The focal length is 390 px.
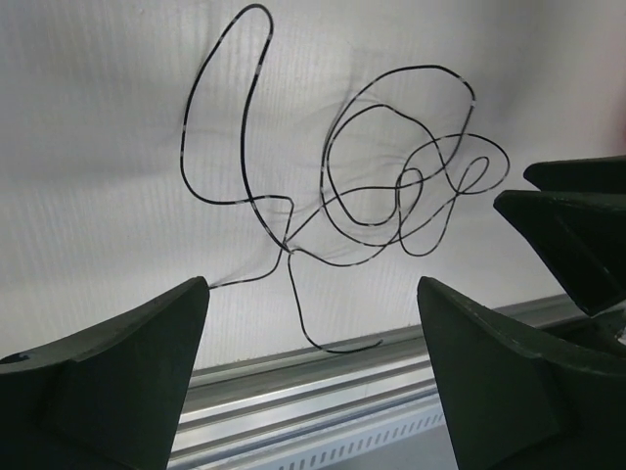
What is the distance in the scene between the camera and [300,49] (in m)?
0.197

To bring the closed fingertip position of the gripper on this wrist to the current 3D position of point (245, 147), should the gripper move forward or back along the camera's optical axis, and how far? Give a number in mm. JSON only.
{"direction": "forward", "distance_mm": 59}

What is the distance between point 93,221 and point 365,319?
21.0 cm

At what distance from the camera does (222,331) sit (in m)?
0.261

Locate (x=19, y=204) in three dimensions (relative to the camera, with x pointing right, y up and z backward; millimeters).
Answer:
(-138, 17, -177)

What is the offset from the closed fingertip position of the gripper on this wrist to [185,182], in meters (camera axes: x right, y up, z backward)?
(-0.067, 0.048, -0.054)

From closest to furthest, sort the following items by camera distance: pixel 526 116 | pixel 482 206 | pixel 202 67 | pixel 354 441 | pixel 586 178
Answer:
pixel 202 67, pixel 586 178, pixel 526 116, pixel 482 206, pixel 354 441

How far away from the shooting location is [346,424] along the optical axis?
370mm

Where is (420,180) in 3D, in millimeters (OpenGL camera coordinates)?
(74, 43, -270)

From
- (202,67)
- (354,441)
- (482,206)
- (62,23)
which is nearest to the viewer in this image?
(62,23)

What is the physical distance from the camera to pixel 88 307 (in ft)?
0.703

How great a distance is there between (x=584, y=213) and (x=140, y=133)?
22.8cm

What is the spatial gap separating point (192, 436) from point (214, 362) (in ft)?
0.229

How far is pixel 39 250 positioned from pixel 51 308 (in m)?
0.036

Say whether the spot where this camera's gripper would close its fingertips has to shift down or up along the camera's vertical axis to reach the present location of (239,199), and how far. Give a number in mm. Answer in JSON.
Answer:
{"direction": "up", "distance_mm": 41}

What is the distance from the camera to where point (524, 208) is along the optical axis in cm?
22.2

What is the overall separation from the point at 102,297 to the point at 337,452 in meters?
0.292

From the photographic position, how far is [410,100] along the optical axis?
0.778 feet

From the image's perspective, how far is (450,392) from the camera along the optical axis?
114mm

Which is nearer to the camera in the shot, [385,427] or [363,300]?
[363,300]

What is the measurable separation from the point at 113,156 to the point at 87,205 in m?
0.029

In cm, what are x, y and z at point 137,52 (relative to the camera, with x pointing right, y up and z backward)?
(-7.9, 8.4, -16.9)

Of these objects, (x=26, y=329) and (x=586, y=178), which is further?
(x=586, y=178)

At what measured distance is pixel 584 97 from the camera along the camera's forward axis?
0.301 m

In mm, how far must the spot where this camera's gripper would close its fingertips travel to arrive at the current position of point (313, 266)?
117

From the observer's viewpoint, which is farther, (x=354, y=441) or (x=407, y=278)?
(x=354, y=441)

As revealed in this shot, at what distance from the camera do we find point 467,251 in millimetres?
328
